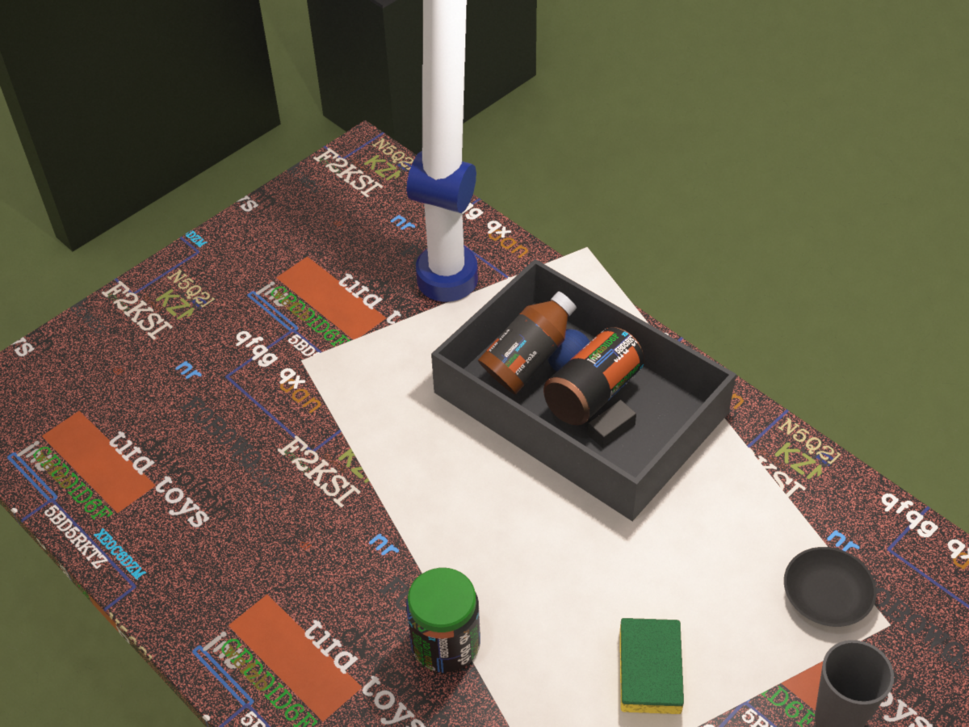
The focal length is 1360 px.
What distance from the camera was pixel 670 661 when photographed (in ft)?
4.651

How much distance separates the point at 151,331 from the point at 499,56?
167.8 centimetres

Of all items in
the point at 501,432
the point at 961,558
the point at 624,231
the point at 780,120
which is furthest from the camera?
the point at 780,120

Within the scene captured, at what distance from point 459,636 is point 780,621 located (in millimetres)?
356

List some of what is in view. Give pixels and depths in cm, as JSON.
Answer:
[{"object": "sponge", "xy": [651, 666], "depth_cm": 141.4}, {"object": "bottle", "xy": [528, 342], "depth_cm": 160.8}]

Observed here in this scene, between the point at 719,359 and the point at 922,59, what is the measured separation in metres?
1.137

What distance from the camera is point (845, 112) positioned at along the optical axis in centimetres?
326.5

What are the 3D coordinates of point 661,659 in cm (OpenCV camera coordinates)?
(18.4, 30.8, 141.9)

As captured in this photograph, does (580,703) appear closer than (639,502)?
Yes

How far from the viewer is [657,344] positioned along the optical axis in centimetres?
165.2

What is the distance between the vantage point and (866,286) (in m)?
2.906

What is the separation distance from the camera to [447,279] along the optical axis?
5.759ft

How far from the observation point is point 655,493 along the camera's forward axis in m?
1.575

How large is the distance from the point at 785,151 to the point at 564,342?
170.8 centimetres

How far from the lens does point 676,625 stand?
1.444 metres

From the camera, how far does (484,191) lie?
122.62 inches

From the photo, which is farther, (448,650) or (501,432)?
(501,432)

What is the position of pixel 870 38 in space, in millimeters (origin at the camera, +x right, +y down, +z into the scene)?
(974, -821, 3444)
